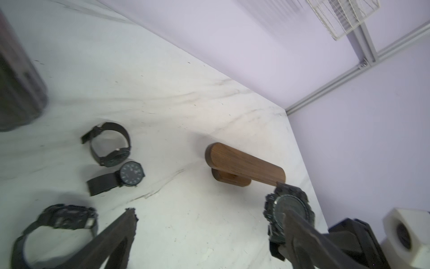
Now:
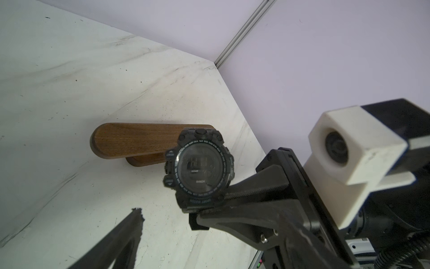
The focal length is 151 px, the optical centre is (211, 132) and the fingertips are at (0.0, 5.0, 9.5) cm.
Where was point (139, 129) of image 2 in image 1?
[234, 153]
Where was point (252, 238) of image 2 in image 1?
out of view
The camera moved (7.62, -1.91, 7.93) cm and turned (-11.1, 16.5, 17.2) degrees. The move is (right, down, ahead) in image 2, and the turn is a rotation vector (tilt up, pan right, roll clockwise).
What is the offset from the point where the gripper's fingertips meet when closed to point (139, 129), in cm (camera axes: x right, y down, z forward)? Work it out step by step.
In image 1: (234, 153)
Lens distortion: small
Corrected for the turn = (234, 153) rotated by (11.1, -16.5, -17.2) degrees = (191, 123)
Disparity in x = 191 - 139 = 52 px
Pixels from centre = 191 - 211 = -20 px
Depth = (focal length × move right - pixels from centre × move ahead) / disparity = (151 × 7.62 - (-20) × 7.93) / 52 = (1150.62 - (-158.6)) / 52 = 1309.22 / 52 = 25.2 cm
Right of the camera = (x - centre x) × depth / focal length = (139 - 211) × 25.2 / 151 = -12.0 cm
Down from the camera = (y - centre y) × depth / focal length = (129 - 132) × 25.2 / 151 = -0.5 cm
Offset = (right, down, depth) - fingertips = (-12.0, -0.5, 25.2) - (0.0, 5.0, 9.5) = (-12.0, -5.5, 15.7) cm
If I closed now, would that point be between the fingertips? no
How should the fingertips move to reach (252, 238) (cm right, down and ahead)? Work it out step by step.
In image 1: out of view, so can't triangulate
Estimated depth ≈ 13.9 cm
Right of the camera ≈ 3.8 cm
Down from the camera ≈ 9.2 cm
Offset = (right, down, depth) - fingertips = (3.8, 9.2, 13.9) - (0.0, 5.0, 9.5) = (3.8, 4.2, 4.4) cm
If I closed now, would that point be between the fingertips? no
